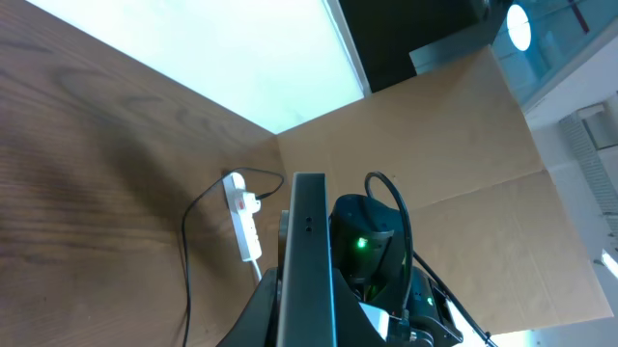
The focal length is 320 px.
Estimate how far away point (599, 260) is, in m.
2.721
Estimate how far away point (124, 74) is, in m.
0.540
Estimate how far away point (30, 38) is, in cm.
40.2
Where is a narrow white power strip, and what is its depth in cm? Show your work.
Location: (243, 205)
Endpoints: (236, 173), (257, 258)
Size in pixels = sqrt((257 - 236)**2 + (258 - 173)**2) = 88 px
Physical size ~ 20.4 cm
Depth = focal length * physical size / size in pixels = 320 * 20.4 / 88 = 74.2 cm
